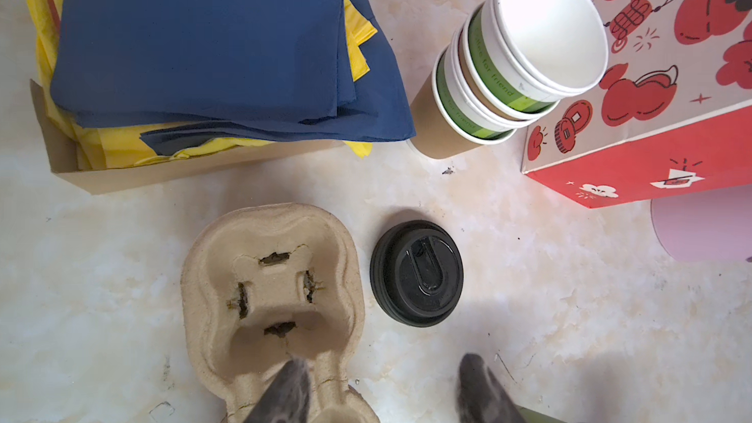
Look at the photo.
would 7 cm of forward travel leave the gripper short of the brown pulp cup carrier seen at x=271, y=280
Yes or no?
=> yes
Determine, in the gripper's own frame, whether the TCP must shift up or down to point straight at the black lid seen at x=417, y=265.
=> down
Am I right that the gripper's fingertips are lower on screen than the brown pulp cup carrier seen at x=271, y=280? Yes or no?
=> yes
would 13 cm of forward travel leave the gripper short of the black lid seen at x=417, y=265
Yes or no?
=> yes
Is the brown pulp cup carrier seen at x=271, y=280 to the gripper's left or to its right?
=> left
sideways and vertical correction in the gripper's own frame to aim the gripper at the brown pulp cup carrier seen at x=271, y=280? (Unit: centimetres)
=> 7.8 cm left, then 8.4 cm down
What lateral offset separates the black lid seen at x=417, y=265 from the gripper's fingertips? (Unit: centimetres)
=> 3.6 cm right
